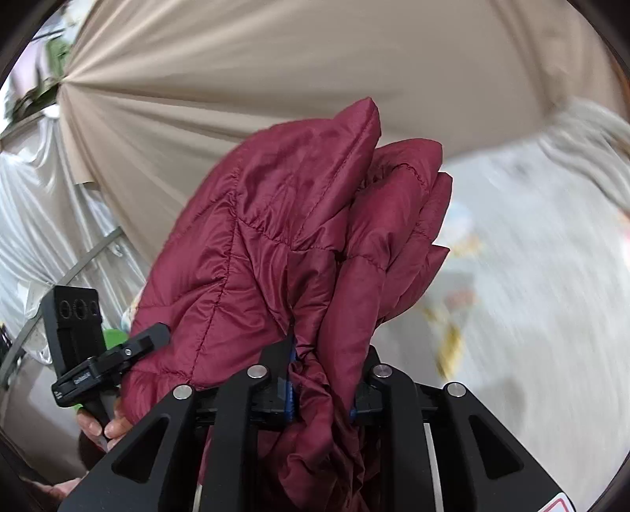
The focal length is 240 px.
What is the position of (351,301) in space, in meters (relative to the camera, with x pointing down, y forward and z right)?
(0.014, 0.087, 0.013)

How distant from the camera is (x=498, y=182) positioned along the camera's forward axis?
311 millimetres

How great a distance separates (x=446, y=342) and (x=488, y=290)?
8.2cm

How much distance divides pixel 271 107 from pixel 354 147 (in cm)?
41.4

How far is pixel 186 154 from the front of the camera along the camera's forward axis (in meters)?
0.52

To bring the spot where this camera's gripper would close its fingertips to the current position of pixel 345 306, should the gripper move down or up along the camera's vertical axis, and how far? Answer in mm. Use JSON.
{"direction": "up", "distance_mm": 21}

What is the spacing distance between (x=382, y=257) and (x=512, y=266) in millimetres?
257

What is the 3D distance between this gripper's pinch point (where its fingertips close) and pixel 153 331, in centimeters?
11.1

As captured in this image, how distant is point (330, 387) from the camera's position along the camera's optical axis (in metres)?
0.08

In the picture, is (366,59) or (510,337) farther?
(366,59)

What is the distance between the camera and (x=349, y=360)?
8.0cm

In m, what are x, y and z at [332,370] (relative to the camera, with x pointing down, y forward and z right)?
(0.038, 0.081, 0.006)

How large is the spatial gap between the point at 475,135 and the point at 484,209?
0.682 feet

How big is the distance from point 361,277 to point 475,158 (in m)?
0.46

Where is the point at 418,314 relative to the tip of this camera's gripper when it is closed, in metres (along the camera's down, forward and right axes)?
(0.028, 0.153, 0.127)

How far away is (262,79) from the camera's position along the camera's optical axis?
0.36 meters

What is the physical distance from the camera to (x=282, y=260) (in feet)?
0.37

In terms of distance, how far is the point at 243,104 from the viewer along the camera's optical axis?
1.347ft

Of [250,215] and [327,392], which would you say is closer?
[327,392]

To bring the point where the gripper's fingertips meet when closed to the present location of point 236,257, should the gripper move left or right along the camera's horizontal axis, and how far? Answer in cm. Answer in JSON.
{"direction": "left", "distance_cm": 4.3}

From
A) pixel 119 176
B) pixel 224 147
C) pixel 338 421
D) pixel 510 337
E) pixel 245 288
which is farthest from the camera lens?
pixel 119 176

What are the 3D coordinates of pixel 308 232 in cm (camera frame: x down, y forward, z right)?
(-1.3, 10.1, -0.3)

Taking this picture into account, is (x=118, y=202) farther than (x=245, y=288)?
Yes

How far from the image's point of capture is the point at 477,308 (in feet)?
0.77

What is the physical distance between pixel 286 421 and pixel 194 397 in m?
0.03

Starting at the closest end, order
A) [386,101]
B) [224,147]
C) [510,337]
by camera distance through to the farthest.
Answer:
[510,337] < [386,101] < [224,147]

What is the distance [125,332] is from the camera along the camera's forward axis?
60.9 centimetres
